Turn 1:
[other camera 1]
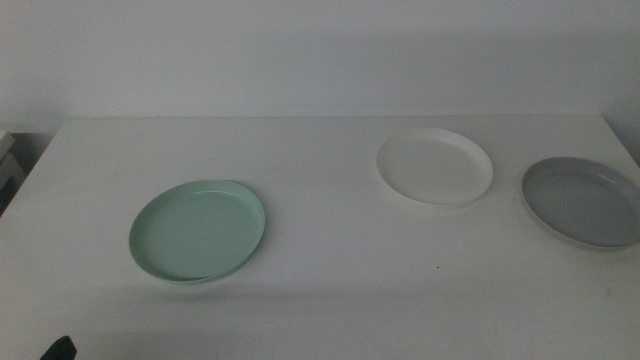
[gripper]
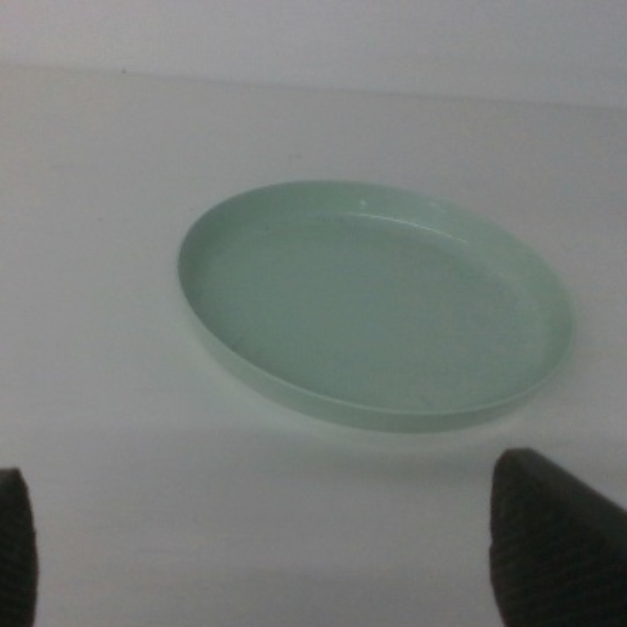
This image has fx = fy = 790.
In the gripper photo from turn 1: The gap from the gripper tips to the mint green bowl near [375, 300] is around 0.272 m.
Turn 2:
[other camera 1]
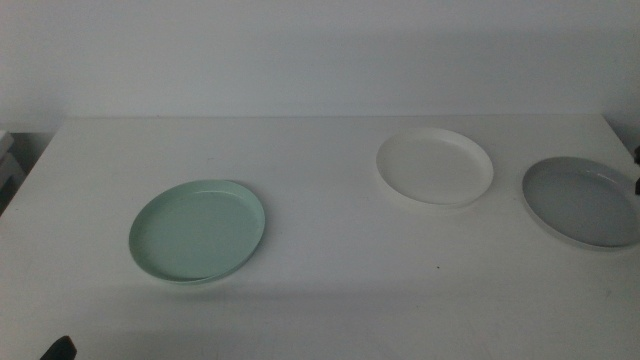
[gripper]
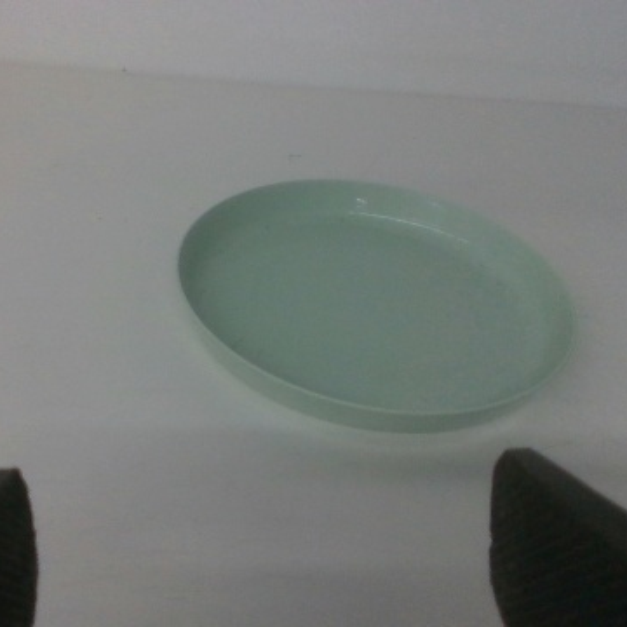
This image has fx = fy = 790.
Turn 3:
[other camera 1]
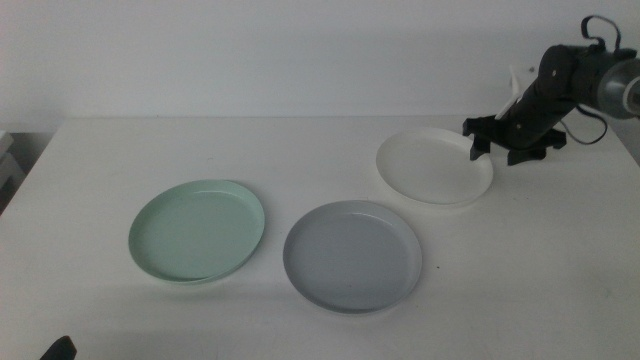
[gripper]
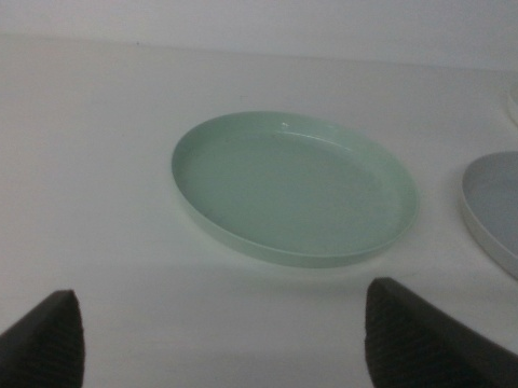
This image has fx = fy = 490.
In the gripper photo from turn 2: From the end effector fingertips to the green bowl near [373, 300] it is 0.271 m.
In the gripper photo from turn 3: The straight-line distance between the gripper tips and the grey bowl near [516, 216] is 0.344 m.
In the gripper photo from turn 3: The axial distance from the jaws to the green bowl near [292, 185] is 0.257 m.
